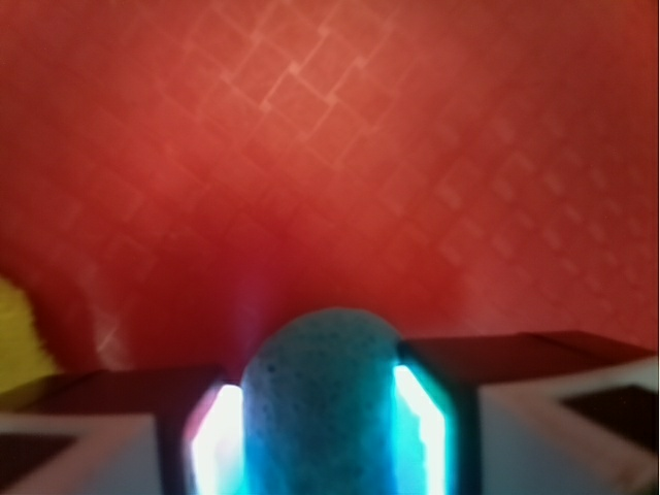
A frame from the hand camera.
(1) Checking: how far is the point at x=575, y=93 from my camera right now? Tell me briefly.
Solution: The depth of the point at x=575, y=93 is 6.4 centimetres.
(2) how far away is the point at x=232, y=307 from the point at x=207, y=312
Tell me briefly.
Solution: From the point at x=207, y=312 to the point at x=232, y=307 it is 0.5 centimetres.
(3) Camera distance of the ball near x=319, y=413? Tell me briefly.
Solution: From the viewpoint of this photo, the ball near x=319, y=413 is 6.2 centimetres away.
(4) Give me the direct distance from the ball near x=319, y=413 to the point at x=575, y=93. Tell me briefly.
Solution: The ball near x=319, y=413 and the point at x=575, y=93 sit about 8.1 centimetres from each other.
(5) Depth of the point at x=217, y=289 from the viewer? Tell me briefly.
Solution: The camera is separated from the point at x=217, y=289 by 6.8 centimetres.
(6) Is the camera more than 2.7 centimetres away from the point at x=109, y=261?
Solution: Yes
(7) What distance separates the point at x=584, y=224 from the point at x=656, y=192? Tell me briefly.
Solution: Measured point to point, the point at x=584, y=224 and the point at x=656, y=192 are 2.2 centimetres apart.
